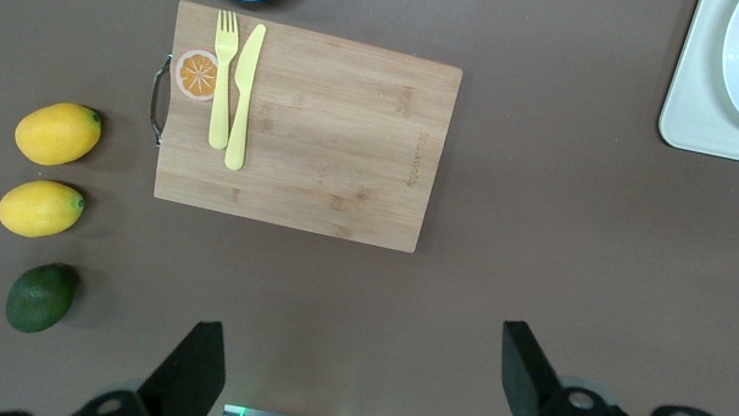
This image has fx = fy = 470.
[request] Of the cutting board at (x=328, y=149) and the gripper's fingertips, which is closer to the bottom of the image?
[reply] The gripper's fingertips are closer to the bottom edge than the cutting board at (x=328, y=149).
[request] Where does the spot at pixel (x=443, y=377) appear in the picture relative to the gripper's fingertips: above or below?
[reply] The spot at pixel (x=443, y=377) appears below the gripper's fingertips in the picture.
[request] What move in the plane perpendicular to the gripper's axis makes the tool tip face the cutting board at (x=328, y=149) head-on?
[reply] You'd go 6.9 cm to the left and 3.1 cm up.
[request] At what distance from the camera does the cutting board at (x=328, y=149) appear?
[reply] Roughly 56.8 cm from the viewpoint.
